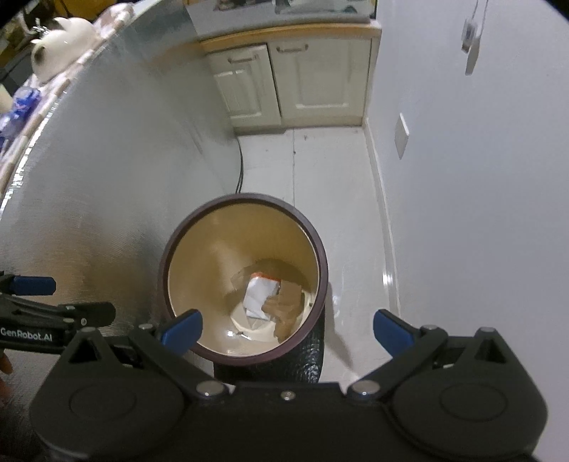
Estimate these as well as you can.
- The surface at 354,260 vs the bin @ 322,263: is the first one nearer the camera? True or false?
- False.
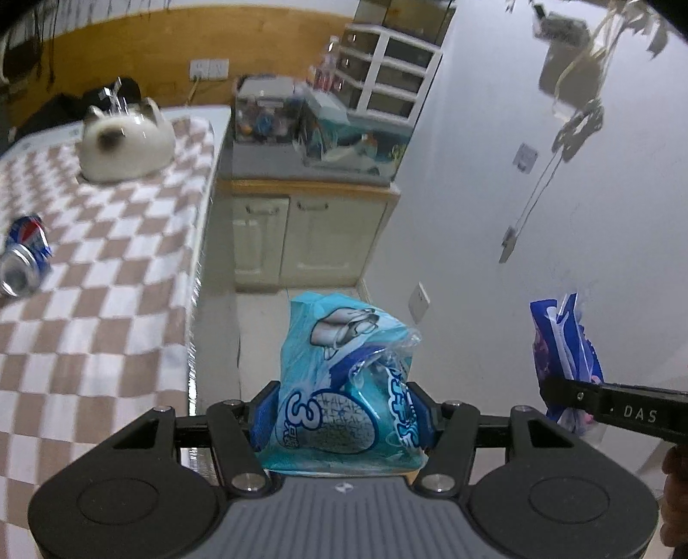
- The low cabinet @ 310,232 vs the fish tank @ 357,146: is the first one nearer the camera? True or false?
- False.
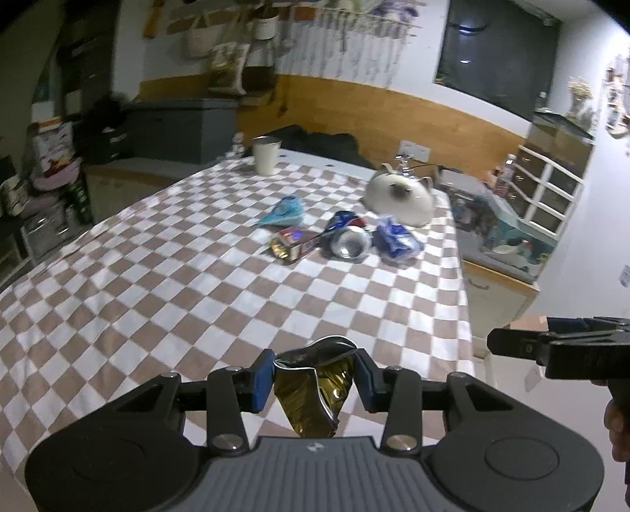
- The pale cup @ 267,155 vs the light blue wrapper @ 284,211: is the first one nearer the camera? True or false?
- False.
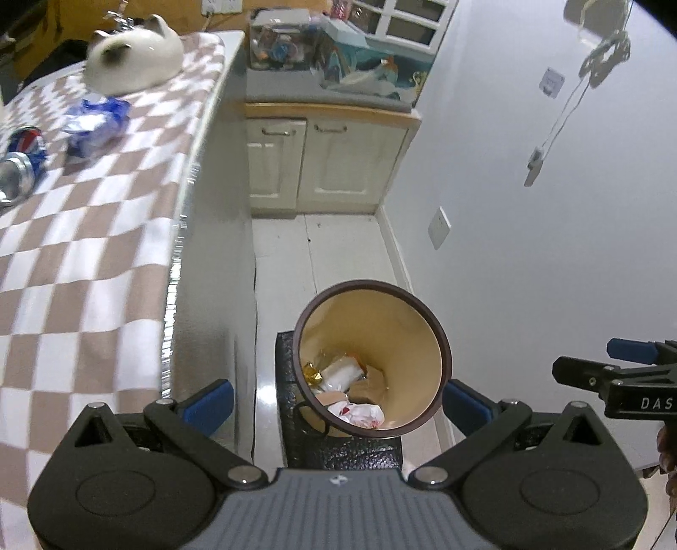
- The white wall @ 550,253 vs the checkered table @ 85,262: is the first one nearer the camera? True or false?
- False.
